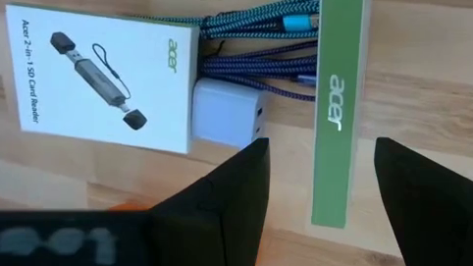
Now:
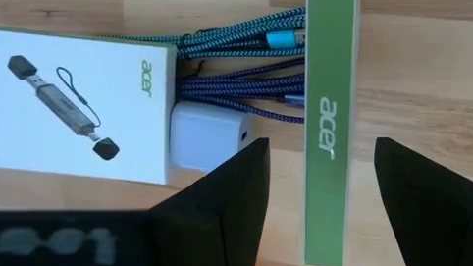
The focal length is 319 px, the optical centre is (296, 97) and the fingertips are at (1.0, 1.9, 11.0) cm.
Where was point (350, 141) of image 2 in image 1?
[356, 118]
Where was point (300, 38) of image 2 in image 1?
[315, 22]
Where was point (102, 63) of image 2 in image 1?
[133, 41]
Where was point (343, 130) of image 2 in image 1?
[350, 105]
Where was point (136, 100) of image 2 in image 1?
[163, 76]
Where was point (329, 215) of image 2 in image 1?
[333, 182]
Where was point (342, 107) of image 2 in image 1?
[350, 86]
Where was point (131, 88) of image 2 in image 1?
[159, 65]
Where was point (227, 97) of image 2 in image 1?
[245, 76]
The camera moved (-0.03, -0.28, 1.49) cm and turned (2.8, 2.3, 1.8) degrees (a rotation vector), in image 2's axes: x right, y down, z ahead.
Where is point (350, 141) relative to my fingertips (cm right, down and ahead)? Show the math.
Same point in image 1: (356, 118)
Lens distortion: small
With the camera's turn undone = (356, 118) rotated by (-2.8, -2.3, -1.8) degrees = (344, 132)
Parallax in y = 132 - 141 = -9 px, too small to triangulate
Estimated depth ≈ 11.9 cm
Right of the camera = (x - centre x) · depth / focal length = (350 - 296) · 11.9 / 319 = 2.0 cm
Down from the camera = (y - centre y) · depth / focal length = (141 - 97) · 11.9 / 319 = 1.6 cm
Offset = (right, down, depth) - fingertips = (2.0, 1.6, 11.9) - (1.0, 1.9, 11.0) = (1.0, -0.3, 0.9) cm
Between the fingers? maybe
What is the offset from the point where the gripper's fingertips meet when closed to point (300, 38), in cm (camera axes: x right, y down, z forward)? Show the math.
Same point in image 1: (315, 22)
Lens distortion: small
With the camera's turn undone = (315, 22) rotated by (-2.8, -2.3, -1.8) degrees = (300, 38)
Parallax in x = 300 - 300 = 0 px, too small to triangulate
Estimated depth ≈ 18.5 cm
Right of the camera = (x - centre x) · depth / focal length = (300 - 296) · 18.5 / 319 = 0.2 cm
Down from the camera = (y - centre y) · depth / focal length = (38 - 97) · 18.5 / 319 = -3.4 cm
Offset = (right, down, depth) - fingertips = (0.2, -3.4, 18.5) - (1.0, 1.9, 11.0) = (-0.8, -5.3, 7.5) cm
Between the fingers? no
